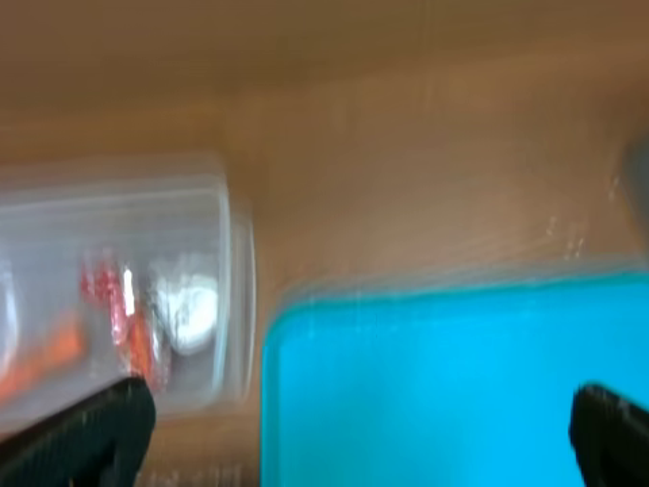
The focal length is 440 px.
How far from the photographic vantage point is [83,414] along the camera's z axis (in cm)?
7.7

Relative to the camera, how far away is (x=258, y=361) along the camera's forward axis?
422 millimetres

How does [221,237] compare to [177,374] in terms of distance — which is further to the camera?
[221,237]

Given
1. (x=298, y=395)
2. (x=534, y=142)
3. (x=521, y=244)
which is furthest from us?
(x=534, y=142)

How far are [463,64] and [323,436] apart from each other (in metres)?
0.444

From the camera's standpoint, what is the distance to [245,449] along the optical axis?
39.8 centimetres

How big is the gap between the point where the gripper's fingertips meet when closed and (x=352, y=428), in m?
0.324

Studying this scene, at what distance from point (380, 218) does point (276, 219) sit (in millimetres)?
111

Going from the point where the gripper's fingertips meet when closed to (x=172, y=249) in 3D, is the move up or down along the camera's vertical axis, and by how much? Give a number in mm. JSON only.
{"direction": "up", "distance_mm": 28}

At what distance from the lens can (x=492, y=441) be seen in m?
0.372

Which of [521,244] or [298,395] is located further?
[521,244]

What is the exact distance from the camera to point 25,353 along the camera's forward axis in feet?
1.475

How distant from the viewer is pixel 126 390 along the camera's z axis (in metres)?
0.089

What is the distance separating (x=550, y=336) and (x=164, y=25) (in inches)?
20.45

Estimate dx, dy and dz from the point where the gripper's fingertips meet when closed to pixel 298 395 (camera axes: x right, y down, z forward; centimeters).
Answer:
(-3.1, 10.6, 31.2)

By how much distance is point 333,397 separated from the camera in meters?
0.402

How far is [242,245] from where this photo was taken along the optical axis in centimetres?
46.6

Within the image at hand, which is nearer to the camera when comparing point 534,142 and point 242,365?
point 242,365

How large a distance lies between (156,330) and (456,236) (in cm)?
31.3

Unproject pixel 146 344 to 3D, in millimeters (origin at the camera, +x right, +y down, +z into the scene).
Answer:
(-170, 97, 437)

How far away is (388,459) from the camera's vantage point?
37.8cm

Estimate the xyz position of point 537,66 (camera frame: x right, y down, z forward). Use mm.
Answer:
(257, -213, 507)

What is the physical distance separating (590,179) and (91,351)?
1.772 feet

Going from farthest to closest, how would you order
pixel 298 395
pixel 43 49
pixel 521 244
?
pixel 43 49
pixel 521 244
pixel 298 395

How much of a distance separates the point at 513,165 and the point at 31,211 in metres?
0.489

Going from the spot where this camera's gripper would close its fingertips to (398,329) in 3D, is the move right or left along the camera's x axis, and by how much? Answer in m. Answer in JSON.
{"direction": "right", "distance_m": 0.064}

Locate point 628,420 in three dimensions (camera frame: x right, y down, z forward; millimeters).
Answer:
(53, 31, 72)
